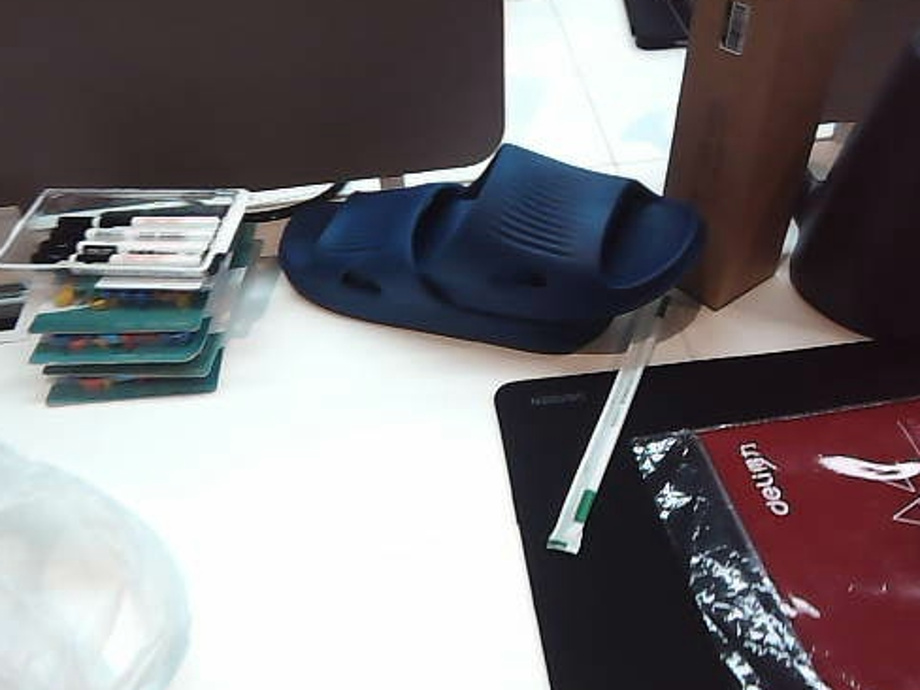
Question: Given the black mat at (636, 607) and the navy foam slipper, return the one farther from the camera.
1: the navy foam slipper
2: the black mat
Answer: 1: the navy foam slipper

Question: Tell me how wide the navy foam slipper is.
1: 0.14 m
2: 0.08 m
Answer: 1: 0.14 m

